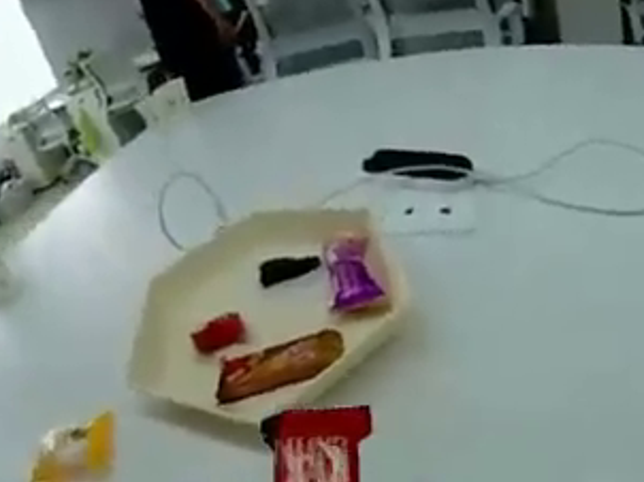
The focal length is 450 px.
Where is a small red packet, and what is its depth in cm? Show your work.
Pixel: (218, 331)
Edges: (195, 343), (244, 322)
Apparent size = √((244 - 195)² + (343 - 322)²) = 53 px
Physical size ≈ 3.9 cm
Distance = focal length × physical size / apparent size = 450 × 3.9 / 53 = 33.1 cm
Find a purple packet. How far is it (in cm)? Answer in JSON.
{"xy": [355, 274], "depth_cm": 31.1}
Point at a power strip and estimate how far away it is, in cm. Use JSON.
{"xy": [438, 210], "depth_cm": 37.4}
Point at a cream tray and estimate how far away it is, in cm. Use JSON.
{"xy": [178, 316], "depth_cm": 35.6}
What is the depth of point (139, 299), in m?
0.413
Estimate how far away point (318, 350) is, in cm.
27.5
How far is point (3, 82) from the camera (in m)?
3.812
